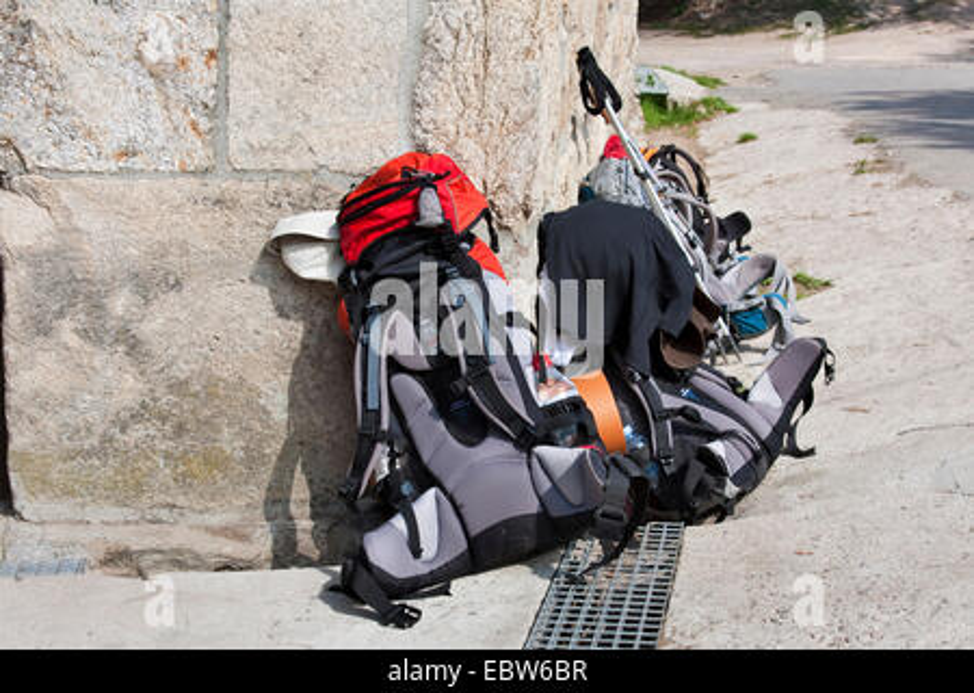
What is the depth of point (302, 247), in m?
3.133
